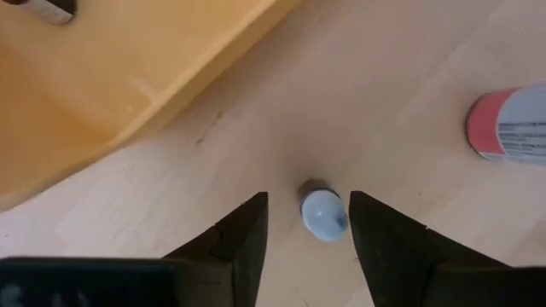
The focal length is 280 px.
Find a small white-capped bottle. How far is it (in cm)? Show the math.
Location: (322, 212)
Endpoints: (302, 217), (342, 203)
Size in the image = √((342 − 302)² + (217 − 203)²) = 42 px
Actual size ≈ 1.7 cm
Distance from the camera = focal length × actual size ÷ size in the image = 280 × 1.7 ÷ 42 = 11.3 cm
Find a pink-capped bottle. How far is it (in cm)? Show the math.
Location: (508, 124)
Endpoints: (505, 89), (505, 159)
Size in the image = 159 − 89 = 70 px
Actual size ≈ 3.1 cm
Distance from the camera = focal length × actual size ÷ size in the image = 280 × 3.1 ÷ 70 = 12.4 cm
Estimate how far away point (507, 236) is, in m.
0.145
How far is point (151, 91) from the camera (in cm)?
13.0
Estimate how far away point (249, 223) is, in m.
0.079
